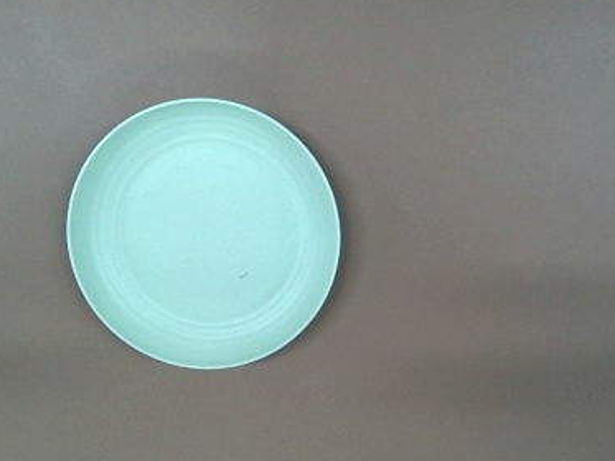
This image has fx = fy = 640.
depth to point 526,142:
53 cm
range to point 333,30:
53 cm
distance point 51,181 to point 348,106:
26 cm
